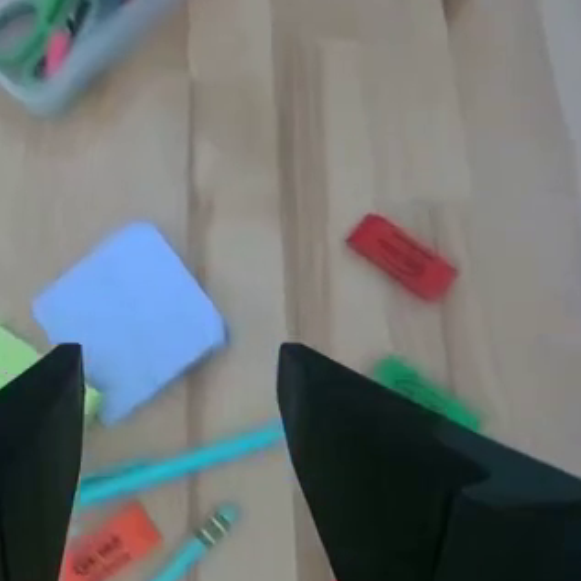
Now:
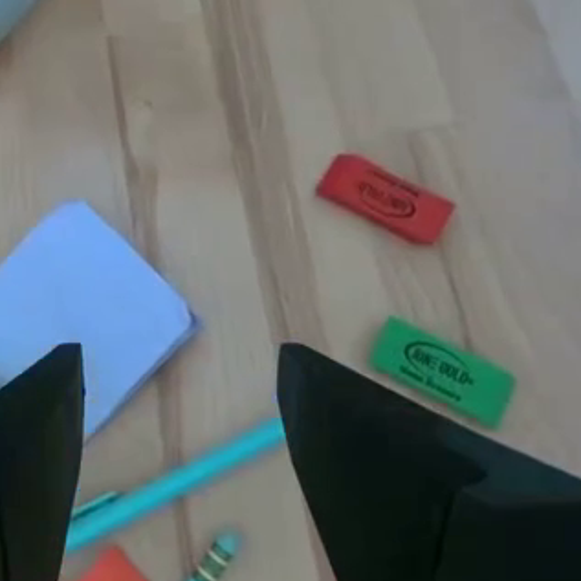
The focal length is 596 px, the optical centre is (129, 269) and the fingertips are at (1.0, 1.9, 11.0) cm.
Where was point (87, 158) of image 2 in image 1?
[157, 186]
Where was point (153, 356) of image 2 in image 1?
[188, 358]
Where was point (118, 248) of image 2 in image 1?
[173, 266]
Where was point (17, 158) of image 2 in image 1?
[100, 177]
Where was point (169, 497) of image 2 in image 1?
[186, 470]
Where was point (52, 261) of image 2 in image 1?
[118, 268]
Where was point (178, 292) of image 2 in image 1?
[218, 309]
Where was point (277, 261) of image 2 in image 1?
[303, 295]
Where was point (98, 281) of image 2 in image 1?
[153, 291]
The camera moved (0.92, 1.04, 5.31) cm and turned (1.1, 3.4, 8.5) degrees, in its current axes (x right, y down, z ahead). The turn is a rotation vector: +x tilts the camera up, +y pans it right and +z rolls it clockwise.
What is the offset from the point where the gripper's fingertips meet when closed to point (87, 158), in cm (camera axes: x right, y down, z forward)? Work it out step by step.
Same point in image 1: (157, 186)
Lens distortion: small
With the camera's turn undone = (157, 186) rotated by (-1.1, -3.4, -8.5) degrees = (110, 197)
Disparity in y = 197 - 158 = 39 px
Pixels from centre = 197 - 269 = -72 px
Depth = (focal length * move down - pixels from centre * move ahead) / disparity = (596 * 1.04 - (-72) * 5.31) / 39 = (619.84 - (-382.32)) / 39 = 1002.16 / 39 = 25.7 cm
Right of the camera = (x - centre x) * depth / focal length = (87 - 129) * 25.7 / 596 = -1.8 cm
Down from the camera = (y - centre y) * depth / focal length = (158 - 269) * 25.7 / 596 = -4.8 cm
Offset = (right, down, depth) - fingertips = (-1.8, -4.8, 25.7) - (1.0, 1.9, 11.0) = (-2.8, -6.7, 14.7) cm
Would the fingertips close on that exact spot? no
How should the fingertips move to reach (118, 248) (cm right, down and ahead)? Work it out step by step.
Same point in image 1: (173, 266)
Lens distortion: small
With the camera's turn undone = (173, 266) rotated by (-1.1, -3.4, -8.5) degrees = (138, 274)
Disparity in y = 274 - 248 = 26 px
Pixels from centre = 274 - 269 = 5 px
Depth = (focal length * move down - pixels from centre * move ahead) / disparity = (596 * 1.04 - 5 * 5.31) / 26 = (619.84 - 26.55) / 26 = 593.29 / 26 = 22.8 cm
Right of the camera = (x - centre x) * depth / focal length = (118 - 129) * 22.8 / 596 = -0.4 cm
Down from the camera = (y - centre y) * depth / focal length = (248 - 269) * 22.8 / 596 = -0.8 cm
Offset = (right, down, depth) - fingertips = (-0.4, -0.8, 22.8) - (1.0, 1.9, 11.0) = (-1.4, -2.7, 11.8) cm
Would the fingertips close on that exact spot? no
